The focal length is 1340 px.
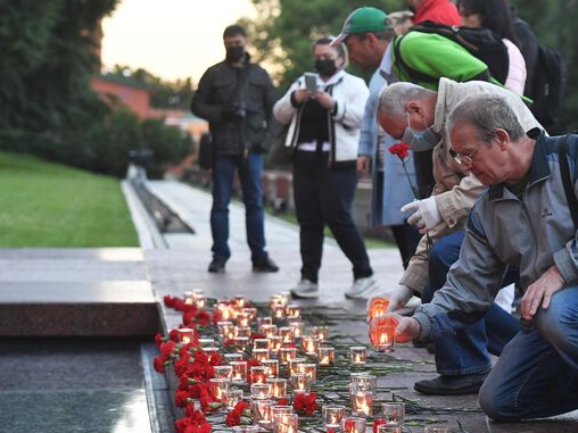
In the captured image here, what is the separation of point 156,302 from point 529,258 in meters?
3.92

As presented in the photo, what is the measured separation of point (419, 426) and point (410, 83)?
1.88 metres

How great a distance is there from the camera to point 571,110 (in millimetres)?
48525

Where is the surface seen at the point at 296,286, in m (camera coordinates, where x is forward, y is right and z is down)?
(9.26, 0.05, 0.49)

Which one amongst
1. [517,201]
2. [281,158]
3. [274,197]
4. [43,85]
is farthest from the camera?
[43,85]

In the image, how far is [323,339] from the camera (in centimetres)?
661

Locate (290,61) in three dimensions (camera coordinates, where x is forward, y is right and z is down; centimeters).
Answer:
(6497, 9, -751)

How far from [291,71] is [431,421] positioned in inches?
2407

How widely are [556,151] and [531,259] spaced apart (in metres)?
0.41

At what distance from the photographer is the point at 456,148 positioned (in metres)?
4.52

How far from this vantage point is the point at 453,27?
6.77 meters

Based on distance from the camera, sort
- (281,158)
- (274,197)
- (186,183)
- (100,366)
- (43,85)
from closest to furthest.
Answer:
1. (100,366)
2. (281,158)
3. (274,197)
4. (43,85)
5. (186,183)

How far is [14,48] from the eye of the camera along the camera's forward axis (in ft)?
157

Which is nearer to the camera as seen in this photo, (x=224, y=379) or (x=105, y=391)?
(x=224, y=379)

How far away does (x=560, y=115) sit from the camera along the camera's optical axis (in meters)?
8.17

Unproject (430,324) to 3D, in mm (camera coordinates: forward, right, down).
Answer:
(4826, 513, 392)

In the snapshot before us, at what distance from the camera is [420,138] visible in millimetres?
5712

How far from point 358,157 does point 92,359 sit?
2084 mm

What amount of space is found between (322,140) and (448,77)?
10.5ft

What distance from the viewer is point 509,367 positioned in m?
4.72

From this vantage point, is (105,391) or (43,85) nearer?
(105,391)

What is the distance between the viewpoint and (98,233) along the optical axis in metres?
19.2

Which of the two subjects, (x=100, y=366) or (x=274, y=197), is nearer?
(x=100, y=366)
